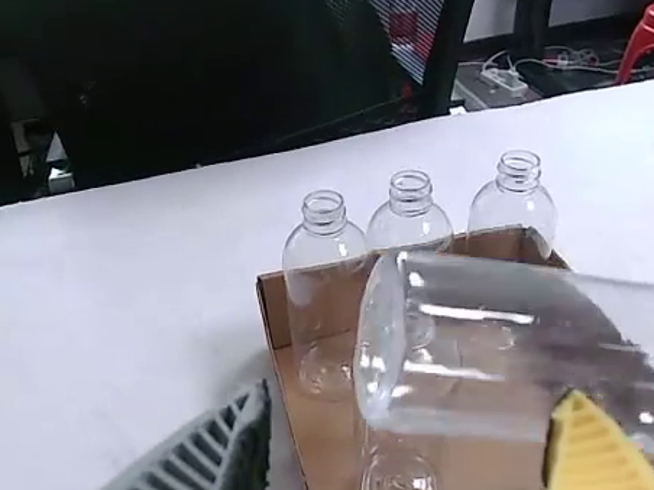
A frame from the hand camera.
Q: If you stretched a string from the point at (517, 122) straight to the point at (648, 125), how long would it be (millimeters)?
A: approximately 116 millimeters
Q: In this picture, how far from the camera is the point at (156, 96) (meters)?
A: approximately 0.719 meters
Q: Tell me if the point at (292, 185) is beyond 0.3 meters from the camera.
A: yes
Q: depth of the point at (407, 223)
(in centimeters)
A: approximately 35.0 centimeters
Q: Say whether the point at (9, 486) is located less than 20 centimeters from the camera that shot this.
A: no
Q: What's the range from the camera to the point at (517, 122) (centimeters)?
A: approximately 64.4 centimeters
